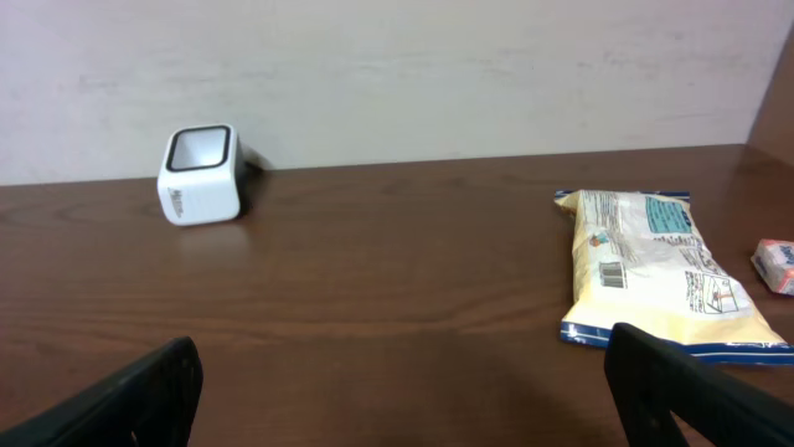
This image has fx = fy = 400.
Seen from the wrist camera, the bag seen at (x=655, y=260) is offset from the fingertips by 8 in to the right.
The forward distance from the fingertips along the gripper's axis to the bag is 8 in.
